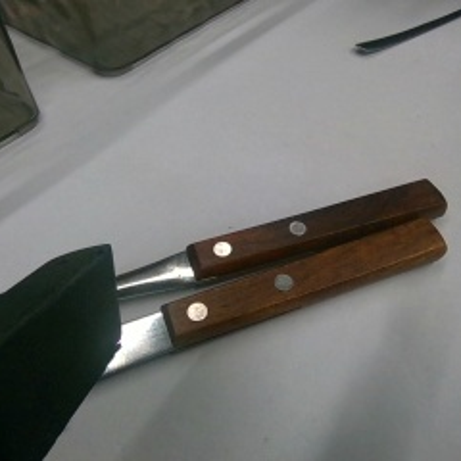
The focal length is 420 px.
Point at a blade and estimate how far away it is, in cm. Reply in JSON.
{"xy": [145, 342], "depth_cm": 12.1}
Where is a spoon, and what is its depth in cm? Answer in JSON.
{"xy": [377, 45], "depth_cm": 24.3}
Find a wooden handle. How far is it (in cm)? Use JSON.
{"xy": [277, 291], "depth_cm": 13.0}
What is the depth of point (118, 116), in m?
0.185
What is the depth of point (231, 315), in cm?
12.4
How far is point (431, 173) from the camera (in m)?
0.186
